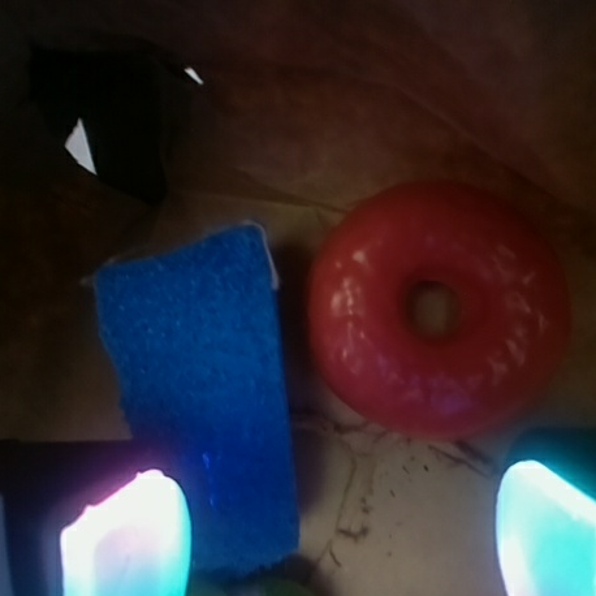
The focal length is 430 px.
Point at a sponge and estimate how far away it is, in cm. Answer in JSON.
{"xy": [189, 332], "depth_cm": 8.0}
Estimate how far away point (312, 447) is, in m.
0.110
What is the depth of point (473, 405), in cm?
8.7
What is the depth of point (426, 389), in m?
0.087
